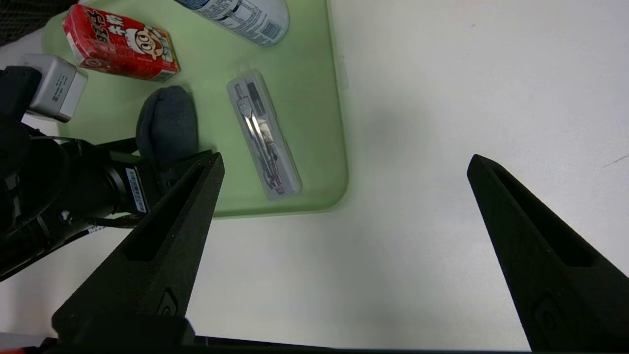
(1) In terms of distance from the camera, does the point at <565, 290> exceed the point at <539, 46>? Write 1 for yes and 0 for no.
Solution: 0
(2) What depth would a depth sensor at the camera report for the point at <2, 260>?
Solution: approx. 202 millimetres
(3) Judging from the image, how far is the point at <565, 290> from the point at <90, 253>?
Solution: approx. 522 millimetres
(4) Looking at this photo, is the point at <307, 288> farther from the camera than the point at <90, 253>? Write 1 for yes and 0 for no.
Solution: 0
